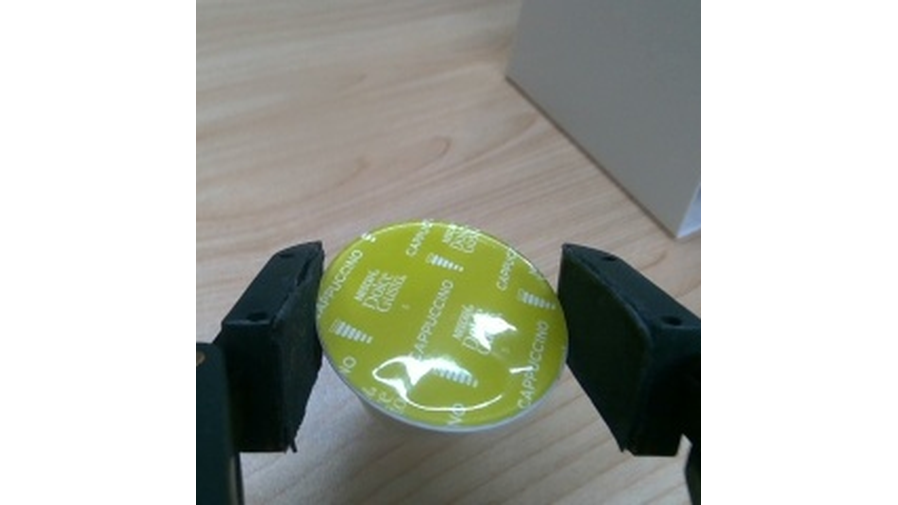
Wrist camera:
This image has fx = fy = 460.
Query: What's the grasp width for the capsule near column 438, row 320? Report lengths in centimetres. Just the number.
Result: 4.8
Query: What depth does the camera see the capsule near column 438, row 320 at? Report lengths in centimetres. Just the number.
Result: 8.7
